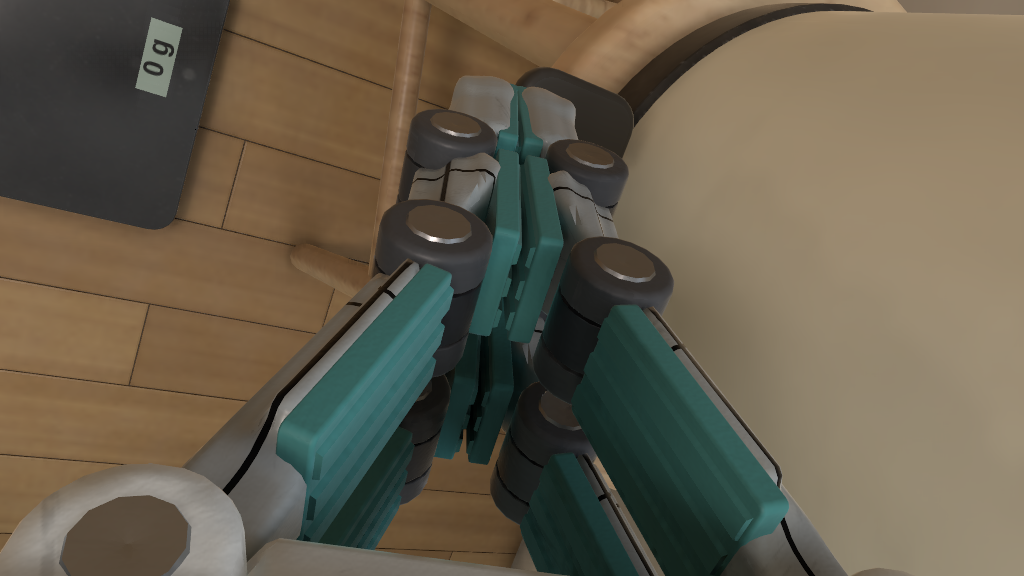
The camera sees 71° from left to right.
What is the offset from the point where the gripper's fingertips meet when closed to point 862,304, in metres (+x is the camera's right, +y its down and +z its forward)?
(0.091, 0.018, 0.029)

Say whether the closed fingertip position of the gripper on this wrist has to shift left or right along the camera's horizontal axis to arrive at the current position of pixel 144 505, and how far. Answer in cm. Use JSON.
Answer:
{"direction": "left", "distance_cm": 2.2}

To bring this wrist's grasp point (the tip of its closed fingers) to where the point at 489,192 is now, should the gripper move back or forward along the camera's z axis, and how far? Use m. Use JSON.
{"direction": "back", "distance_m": 0.037}

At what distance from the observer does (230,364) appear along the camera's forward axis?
75.0 cm

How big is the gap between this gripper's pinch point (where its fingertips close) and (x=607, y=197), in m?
0.033

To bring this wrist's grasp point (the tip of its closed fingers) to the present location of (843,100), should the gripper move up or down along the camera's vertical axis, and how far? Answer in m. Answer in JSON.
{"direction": "up", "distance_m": 0.043}

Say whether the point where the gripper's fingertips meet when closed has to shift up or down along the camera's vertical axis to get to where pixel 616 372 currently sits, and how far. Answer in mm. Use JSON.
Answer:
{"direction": "down", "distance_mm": 24}

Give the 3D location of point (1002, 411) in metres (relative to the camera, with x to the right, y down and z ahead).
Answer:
(0.098, 0.025, 0.144)

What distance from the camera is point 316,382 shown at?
0.219 feet

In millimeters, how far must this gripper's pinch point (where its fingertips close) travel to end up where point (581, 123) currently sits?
124

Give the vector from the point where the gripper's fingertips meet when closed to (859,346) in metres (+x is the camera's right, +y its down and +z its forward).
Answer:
(0.089, 0.028, 0.026)

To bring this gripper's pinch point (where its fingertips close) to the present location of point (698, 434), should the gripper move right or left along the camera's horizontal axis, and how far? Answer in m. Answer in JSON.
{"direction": "right", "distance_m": 0.024}

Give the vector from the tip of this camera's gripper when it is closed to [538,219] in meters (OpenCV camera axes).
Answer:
(0.008, 0.004, -0.045)

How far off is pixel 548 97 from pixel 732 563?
0.098 meters

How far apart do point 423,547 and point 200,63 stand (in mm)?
635

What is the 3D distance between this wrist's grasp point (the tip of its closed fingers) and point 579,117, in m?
0.124

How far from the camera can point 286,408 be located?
64mm

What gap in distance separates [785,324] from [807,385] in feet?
0.059

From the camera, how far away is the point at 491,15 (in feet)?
1.349

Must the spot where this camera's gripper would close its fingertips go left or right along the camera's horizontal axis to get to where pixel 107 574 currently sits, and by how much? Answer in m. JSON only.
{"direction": "left", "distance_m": 0.022}
